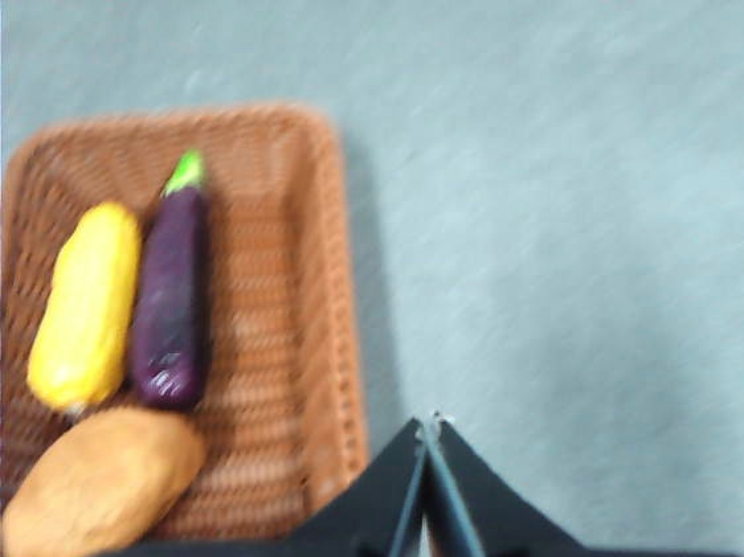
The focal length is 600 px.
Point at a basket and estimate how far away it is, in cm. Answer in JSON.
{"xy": [298, 285], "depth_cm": 38.3}
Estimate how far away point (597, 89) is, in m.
0.509
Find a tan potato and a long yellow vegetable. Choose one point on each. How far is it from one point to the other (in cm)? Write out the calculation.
Tan potato: at (98, 491), depth: about 26.2 cm
Long yellow vegetable: at (85, 304), depth: about 32.3 cm
Offset across the image: about 9.2 cm
Depth offset = 32.3 - 26.2 = 6.1 cm
Distance = sqrt(offset across the image^2 + depth offset^2) = sqrt(9.2^2 + 6.1^2) = 11.0 cm
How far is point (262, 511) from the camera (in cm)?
32.2
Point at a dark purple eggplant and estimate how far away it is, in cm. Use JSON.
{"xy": [171, 311], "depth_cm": 32.8}
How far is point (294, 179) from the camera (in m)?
0.403
